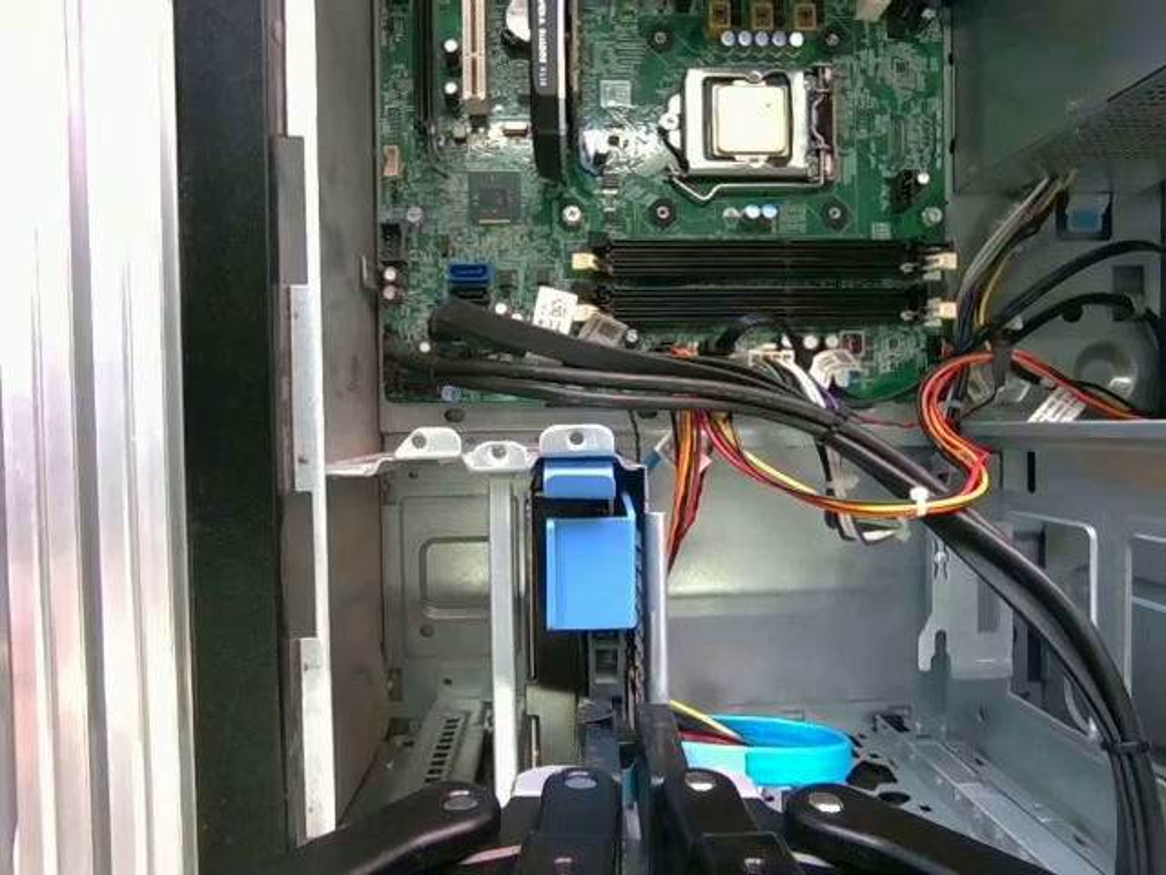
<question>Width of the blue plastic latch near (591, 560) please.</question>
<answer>20 mm</answer>
